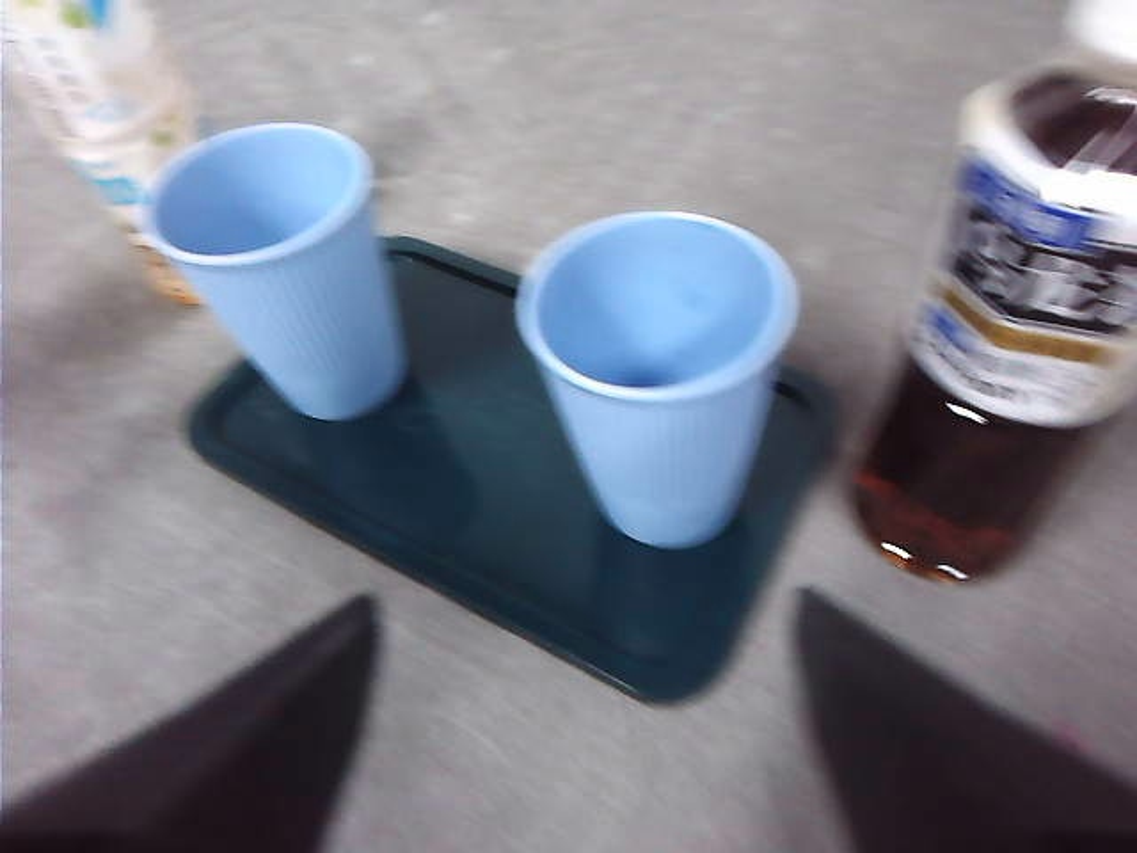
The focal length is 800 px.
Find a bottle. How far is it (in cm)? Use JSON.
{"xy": [100, 84], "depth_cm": 31.7}
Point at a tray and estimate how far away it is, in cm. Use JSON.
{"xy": [455, 484], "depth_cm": 33.6}
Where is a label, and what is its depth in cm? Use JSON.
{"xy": [1027, 311], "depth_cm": 19.7}
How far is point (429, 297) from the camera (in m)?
0.406
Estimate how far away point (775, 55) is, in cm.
51.6
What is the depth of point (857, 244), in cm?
40.7
